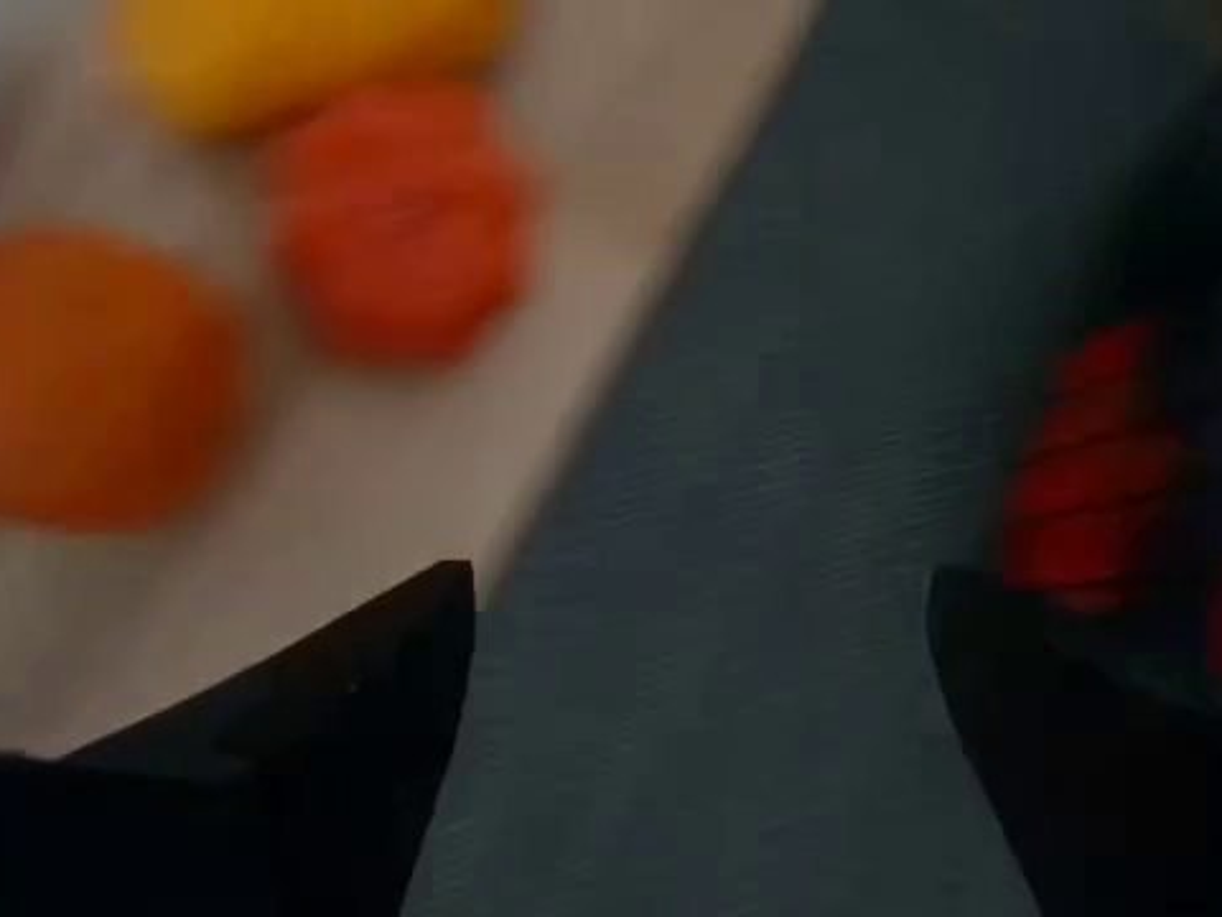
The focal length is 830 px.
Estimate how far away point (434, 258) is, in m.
0.207
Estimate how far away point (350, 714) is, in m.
0.069
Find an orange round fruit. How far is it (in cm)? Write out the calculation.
Position in the image: (57, 385)
Endpoints: (33, 523), (91, 230)
Apparent span = √((91 − 33)² + (523 − 230)²) = 299 px
Real span ≈ 6.8 cm
Distance from the camera = focal length × real span ÷ apparent span = 830 × 6.8 ÷ 299 = 18.9 cm
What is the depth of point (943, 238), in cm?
31.3
